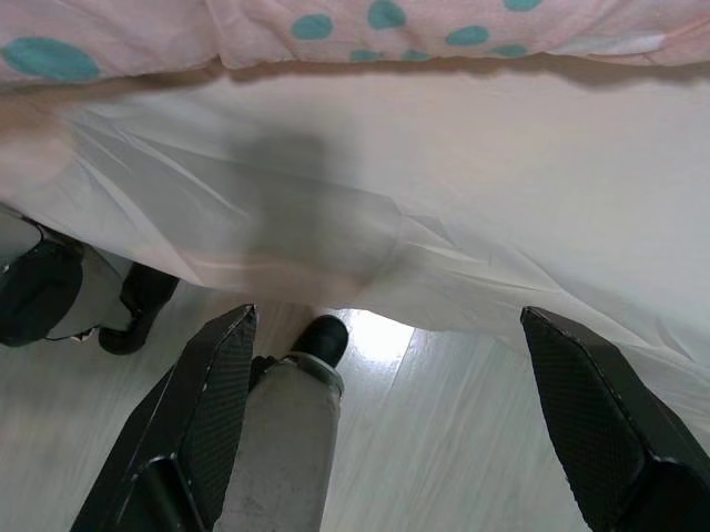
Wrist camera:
The segment joining the surface at (456,220) and the surface at (581,228) has a length of 7cm.
A string stretched from the surface at (54,389) to the surface at (237,279) would measure 53cm.
Measured from the camera, the surface at (237,279) sits behind the surface at (581,228) by 12cm.
